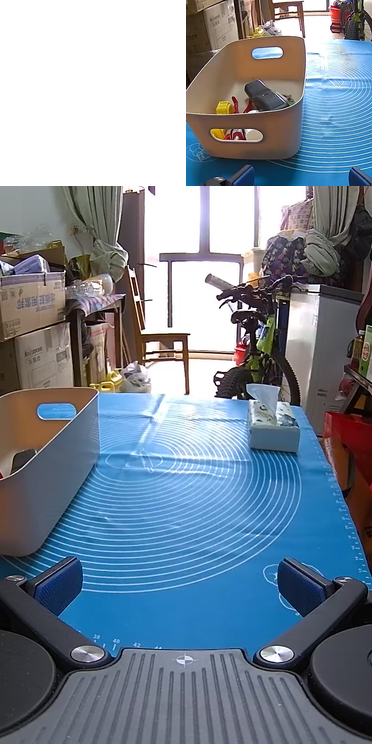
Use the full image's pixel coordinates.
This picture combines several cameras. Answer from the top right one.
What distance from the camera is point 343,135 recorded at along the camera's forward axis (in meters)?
0.34

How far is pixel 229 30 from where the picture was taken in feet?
4.12

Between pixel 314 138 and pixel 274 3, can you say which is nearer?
pixel 314 138

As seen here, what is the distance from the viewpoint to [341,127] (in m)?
0.36

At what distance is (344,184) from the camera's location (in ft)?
0.85

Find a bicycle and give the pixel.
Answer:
(354, 15)

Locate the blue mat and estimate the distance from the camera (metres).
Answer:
(367, 114), 0.382 metres

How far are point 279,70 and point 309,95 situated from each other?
0.368 feet

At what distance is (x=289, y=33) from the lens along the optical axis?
2.32 metres

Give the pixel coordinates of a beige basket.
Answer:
(276,140)

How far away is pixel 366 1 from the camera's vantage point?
5.892ft

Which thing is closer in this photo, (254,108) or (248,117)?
(248,117)

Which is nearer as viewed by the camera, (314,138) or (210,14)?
(314,138)

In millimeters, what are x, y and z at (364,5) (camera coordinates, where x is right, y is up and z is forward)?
(895, 1006, 1847)

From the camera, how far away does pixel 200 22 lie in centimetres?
98.5

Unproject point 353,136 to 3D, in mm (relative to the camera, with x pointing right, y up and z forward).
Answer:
(139, -79, 336)

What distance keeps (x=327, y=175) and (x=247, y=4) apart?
1.71 m

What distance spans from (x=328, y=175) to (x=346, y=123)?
0.423 feet

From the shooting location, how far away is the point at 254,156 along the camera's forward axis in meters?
0.31

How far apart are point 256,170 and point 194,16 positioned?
97.7 cm
